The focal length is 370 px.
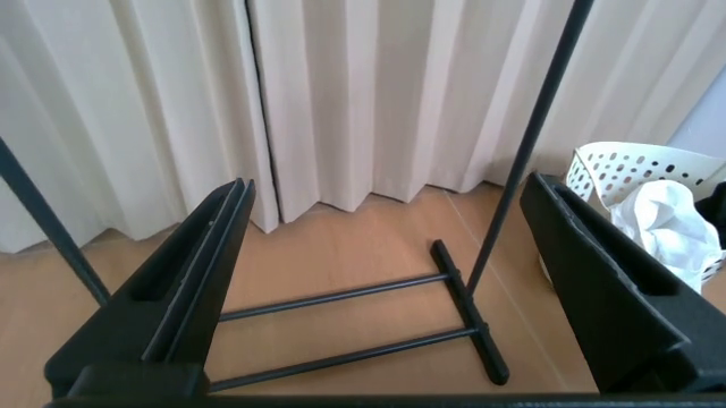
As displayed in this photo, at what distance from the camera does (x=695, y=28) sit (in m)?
1.020

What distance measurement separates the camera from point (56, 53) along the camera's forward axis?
2.253 feet

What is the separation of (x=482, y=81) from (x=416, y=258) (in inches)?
20.29

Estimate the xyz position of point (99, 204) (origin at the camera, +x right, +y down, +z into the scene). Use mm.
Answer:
(-690, 6, 977)

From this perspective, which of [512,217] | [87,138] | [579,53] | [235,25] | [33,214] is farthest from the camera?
[512,217]

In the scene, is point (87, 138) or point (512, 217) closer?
point (87, 138)

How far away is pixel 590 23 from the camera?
0.934m

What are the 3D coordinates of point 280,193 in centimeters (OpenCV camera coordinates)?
(-21.6, -2.6, 101.9)

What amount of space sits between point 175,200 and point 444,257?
0.747 m

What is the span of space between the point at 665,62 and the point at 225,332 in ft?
4.673

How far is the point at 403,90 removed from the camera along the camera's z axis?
948 millimetres

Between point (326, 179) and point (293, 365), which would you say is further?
point (326, 179)

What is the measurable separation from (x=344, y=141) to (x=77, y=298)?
2.599 ft

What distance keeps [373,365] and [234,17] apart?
778 millimetres

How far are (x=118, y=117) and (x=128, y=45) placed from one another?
17.0 cm

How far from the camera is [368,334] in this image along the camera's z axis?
89.0cm

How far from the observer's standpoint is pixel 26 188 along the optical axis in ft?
1.535

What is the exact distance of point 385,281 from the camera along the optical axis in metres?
1.005

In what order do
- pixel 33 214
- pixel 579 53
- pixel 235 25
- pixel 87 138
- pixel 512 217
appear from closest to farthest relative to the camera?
pixel 33 214, pixel 235 25, pixel 87 138, pixel 579 53, pixel 512 217

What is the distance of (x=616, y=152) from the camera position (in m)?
0.988

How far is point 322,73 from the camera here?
87.4 centimetres

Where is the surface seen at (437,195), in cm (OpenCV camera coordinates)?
(26.4, -2.4, 127.3)

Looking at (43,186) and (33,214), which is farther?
(43,186)
